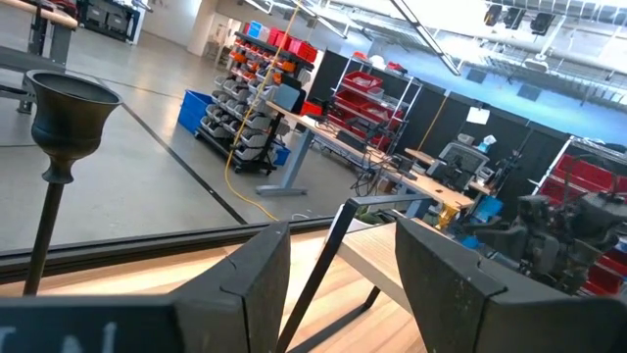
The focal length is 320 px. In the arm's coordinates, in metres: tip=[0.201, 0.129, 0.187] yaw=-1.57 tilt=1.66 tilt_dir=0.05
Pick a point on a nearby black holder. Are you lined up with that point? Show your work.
Nearby black holder: pixel (59, 147)
Where the gripper would land if lowered straight down: below the image
Error right in the image ≈ -0.117 m
Error up in the image ≈ 0.028 m
Image right, in the arm's axes = (cos(yaw), sin(yaw)) = (cos(-1.57), sin(-1.57)) = (0.001, -1.000)
Image up, in the arm's axes = (-sin(yaw), cos(yaw)) = (1.000, 0.001)
Move = error right * image right + error up * image up = -0.117 * (0.001, -1.000) + 0.028 * (1.000, 0.001) = (0.028, 0.117) m
Goal = tip + move = (0.201, 0.129) + (0.028, 0.117) = (0.229, 0.246) m
Distance to move = sqrt(0.028^2 + 0.117^2) = 0.120 m
Lined up (within 0.02 m)? 0.120 >= 0.02, so no
